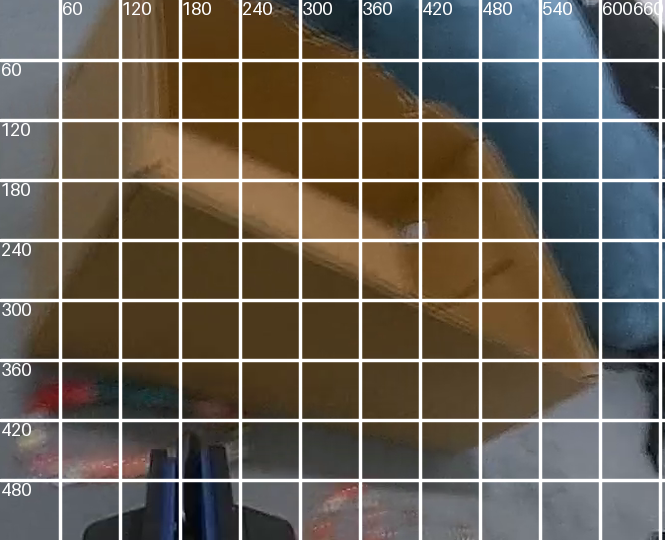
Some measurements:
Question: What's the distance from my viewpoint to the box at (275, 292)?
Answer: It's 8.6 inches away.

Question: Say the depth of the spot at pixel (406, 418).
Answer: 12.9 inches.

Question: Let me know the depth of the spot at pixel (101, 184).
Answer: The spot at pixel (101, 184) sits about 7.7 inches away.

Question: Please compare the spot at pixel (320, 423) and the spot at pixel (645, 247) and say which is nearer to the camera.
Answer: The spot at pixel (320, 423).

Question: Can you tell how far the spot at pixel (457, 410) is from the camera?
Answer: I'd estimate 13.0 inches.

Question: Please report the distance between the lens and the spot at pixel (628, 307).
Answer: Close to 26.1 inches.

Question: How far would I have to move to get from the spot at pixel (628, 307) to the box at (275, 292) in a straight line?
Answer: About 23.0 inches.

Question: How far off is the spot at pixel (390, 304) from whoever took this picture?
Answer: Roughly 9.2 inches.

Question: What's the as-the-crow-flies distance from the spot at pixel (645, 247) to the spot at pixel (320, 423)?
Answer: I get 26.7 inches.

